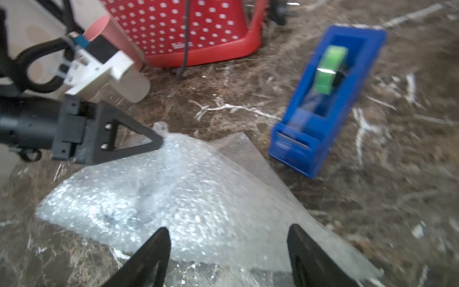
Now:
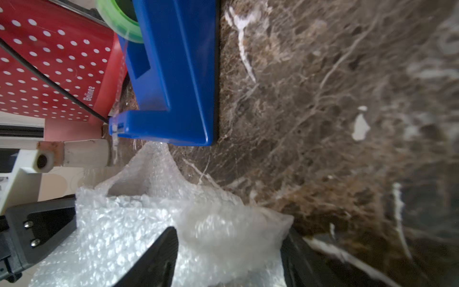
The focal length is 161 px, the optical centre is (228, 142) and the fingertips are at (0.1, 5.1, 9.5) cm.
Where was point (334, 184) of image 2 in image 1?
[392, 250]
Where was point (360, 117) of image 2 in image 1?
[419, 225]
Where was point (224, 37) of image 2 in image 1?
[347, 121]
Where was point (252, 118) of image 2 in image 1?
[349, 182]
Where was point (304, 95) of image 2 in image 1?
[392, 194]
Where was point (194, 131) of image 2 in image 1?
[310, 164]
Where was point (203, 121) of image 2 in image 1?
[319, 162]
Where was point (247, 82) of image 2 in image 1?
[355, 160]
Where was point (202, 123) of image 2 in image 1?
[318, 163]
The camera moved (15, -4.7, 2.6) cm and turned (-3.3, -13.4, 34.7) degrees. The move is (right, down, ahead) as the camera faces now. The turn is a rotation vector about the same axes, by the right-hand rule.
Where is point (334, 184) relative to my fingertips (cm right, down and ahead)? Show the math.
Match in image 1: (392, 250)
Lens distortion: small
With the camera's turn undone = (392, 250) rotated by (3.3, 13.4, -34.7) degrees = (538, 111)
Disparity in x = 538 - 334 = 204 px
Pixels from centre = 538 - 228 = 310 px
Depth = (focal length * move right - pixels from centre * move ahead) / disparity = (161 * 15 - 310 * 2.6) / 204 = (2415 - 806) / 204 = 1609 / 204 = 7.9 cm
Right of the camera = (x - centre x) * depth / focal length = (334 - 228) * 7.9 / 161 = 5.2 cm
Down from the camera = (y - centre y) * depth / focal length = (184 - 142) * 7.9 / 161 = 2.1 cm
From the fingertips = (right, down, depth) - fingertips = (5.2, 2.1, 7.9) - (0.1, 5.1, 9.5) = (5.1, -3.0, -1.6) cm
Between the fingers? no
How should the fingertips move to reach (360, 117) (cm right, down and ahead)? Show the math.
Match in image 1: (419, 225)
Lens distortion: small
With the camera's turn undone = (419, 225) rotated by (3.3, 13.4, -34.7) degrees = (566, 58)
Disparity in x = 566 - 360 = 206 px
Pixels from centre = 566 - 228 = 338 px
Depth = (focal length * move right - pixels from centre * move ahead) / disparity = (161 * 15 - 338 * 2.6) / 206 = (2415 - 878.8) / 206 = 1536.2 / 206 = 7.5 cm
Right of the camera = (x - centre x) * depth / focal length = (360 - 228) * 7.5 / 161 = 6.1 cm
Down from the camera = (y - centre y) * depth / focal length = (117 - 142) * 7.5 / 161 = -1.2 cm
From the fingertips = (right, down, depth) - fingertips = (6.1, -1.2, 7.5) - (0.1, 5.1, 9.5) = (6.0, -6.3, -2.0) cm
Between the fingers? no
